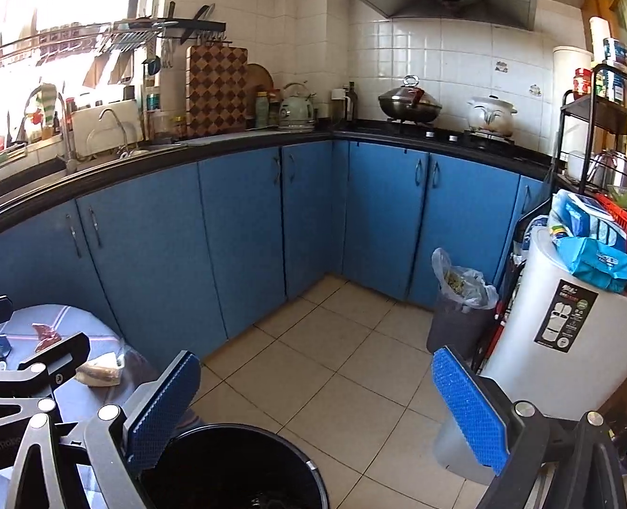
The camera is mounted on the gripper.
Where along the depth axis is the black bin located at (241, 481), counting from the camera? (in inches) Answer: It's 14 in away.
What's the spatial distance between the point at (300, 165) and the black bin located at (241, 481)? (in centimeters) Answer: I get 107 cm.
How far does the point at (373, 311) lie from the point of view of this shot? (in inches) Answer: That's 53 in.
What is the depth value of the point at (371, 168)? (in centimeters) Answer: Maybe 121 cm.
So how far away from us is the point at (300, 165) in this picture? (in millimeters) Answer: The depth is 1141 mm.
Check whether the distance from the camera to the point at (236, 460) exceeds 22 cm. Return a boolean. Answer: True
